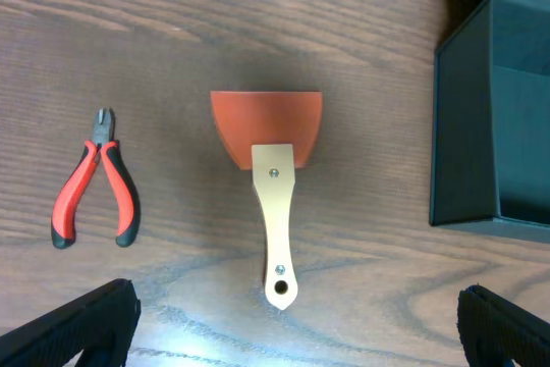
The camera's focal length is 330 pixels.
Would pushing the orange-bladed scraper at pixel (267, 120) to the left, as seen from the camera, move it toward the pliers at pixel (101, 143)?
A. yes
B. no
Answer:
A. yes
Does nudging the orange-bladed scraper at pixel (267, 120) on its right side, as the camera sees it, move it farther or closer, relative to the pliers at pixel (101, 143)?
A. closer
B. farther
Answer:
A. closer
